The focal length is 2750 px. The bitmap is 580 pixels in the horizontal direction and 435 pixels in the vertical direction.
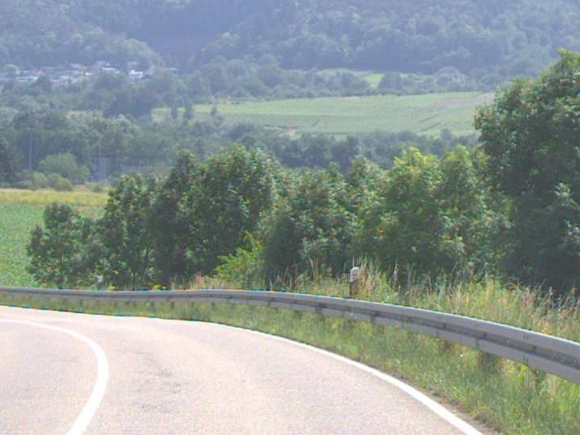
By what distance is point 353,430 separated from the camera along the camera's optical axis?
22210 millimetres

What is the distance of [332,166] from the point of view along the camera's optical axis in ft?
262

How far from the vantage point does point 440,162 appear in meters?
64.8

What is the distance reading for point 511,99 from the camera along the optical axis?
163ft

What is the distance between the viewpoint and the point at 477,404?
25409 mm

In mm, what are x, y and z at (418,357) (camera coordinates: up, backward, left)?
(-1658, -32658, -1530)

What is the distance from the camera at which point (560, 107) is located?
48.6m

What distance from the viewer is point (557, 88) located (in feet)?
159

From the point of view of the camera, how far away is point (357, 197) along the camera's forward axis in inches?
3102

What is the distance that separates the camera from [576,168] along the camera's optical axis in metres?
47.2
